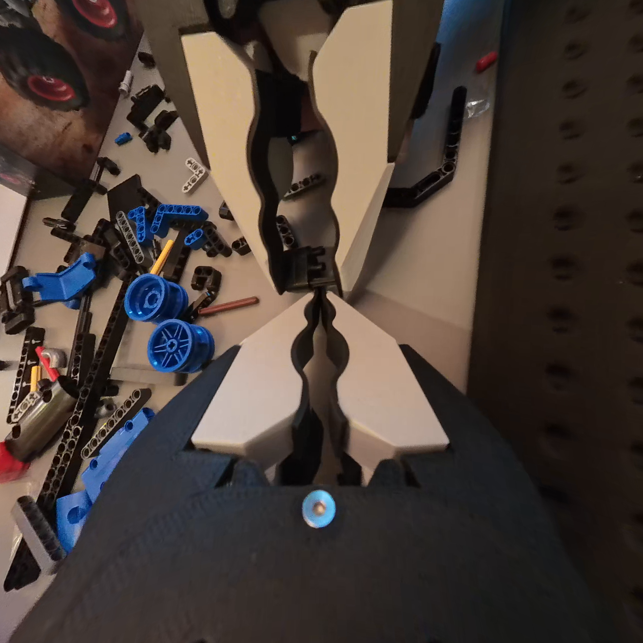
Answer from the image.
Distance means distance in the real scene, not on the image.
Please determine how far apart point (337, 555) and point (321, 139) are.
My estimate is 211 mm.
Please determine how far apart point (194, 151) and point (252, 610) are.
My estimate is 261 mm.
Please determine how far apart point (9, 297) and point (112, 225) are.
My estimate is 105 mm.
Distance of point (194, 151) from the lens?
Estimated at 211 mm.
